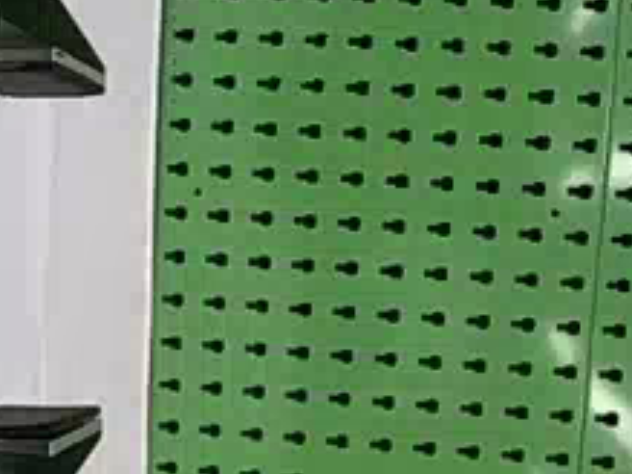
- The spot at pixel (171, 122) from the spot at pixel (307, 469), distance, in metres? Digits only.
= 0.42
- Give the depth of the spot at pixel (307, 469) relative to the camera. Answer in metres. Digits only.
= 0.71
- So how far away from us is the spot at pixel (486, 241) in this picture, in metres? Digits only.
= 0.67
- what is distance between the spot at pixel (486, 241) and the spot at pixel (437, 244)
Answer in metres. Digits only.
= 0.05
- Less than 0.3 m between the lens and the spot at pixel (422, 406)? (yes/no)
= no
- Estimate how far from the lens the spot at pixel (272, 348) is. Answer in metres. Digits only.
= 0.71
